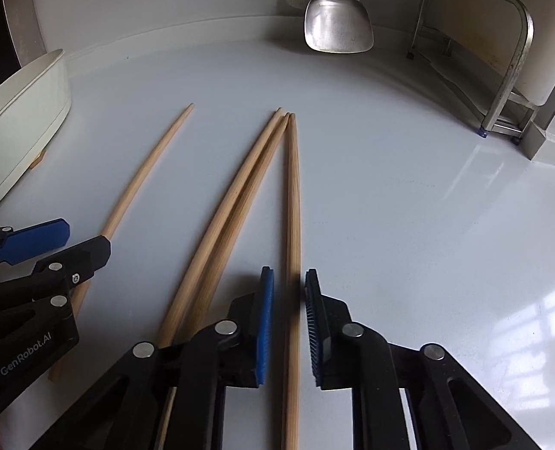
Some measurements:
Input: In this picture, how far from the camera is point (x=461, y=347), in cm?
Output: 10.6
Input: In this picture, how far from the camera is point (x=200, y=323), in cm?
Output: 11.6
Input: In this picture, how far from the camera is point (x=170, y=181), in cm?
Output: 16.6
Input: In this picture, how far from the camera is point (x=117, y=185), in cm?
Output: 16.5
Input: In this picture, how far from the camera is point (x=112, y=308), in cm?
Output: 11.8
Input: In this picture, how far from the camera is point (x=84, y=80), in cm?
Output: 29.3
